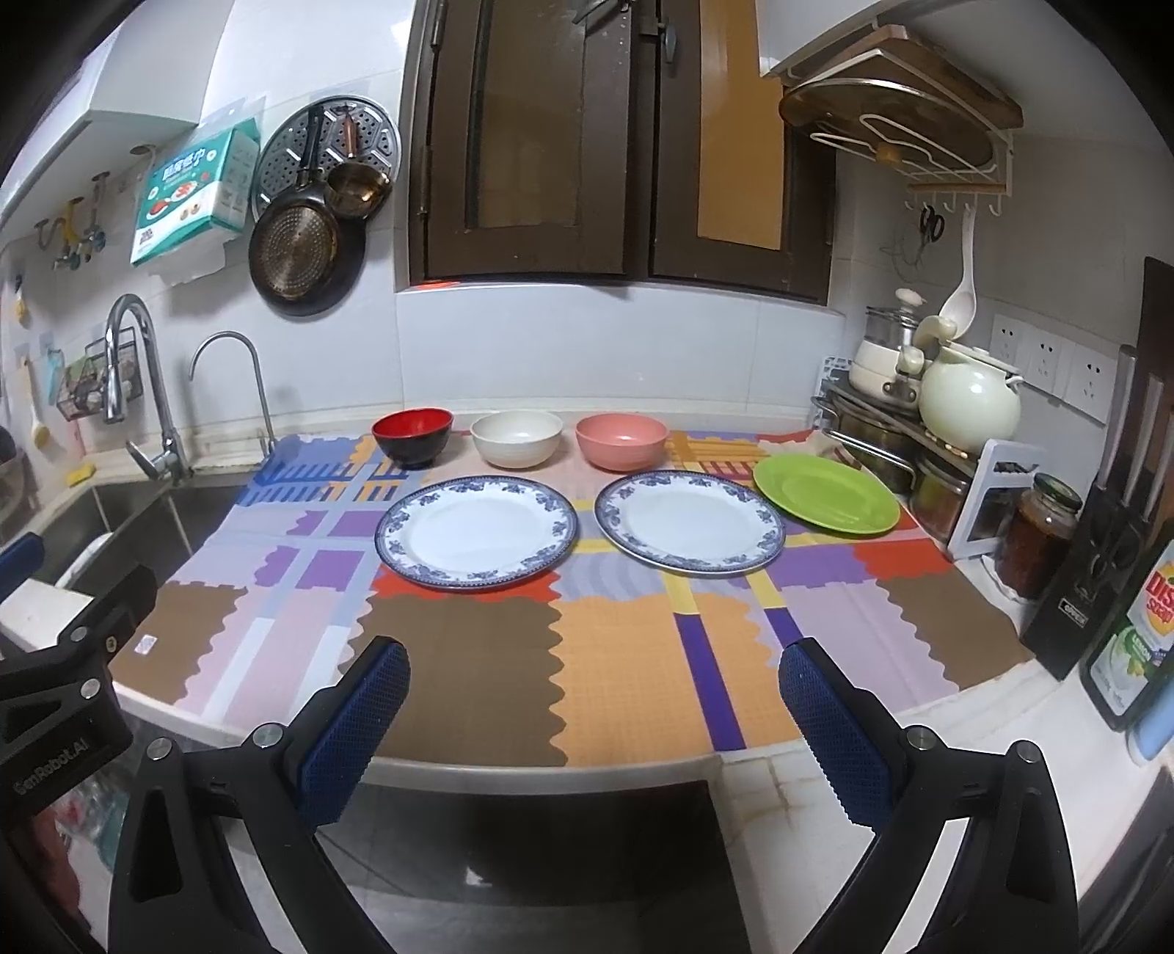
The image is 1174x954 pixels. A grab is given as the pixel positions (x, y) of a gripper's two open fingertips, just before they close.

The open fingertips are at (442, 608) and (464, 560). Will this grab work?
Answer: Yes

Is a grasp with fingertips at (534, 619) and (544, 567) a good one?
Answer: No

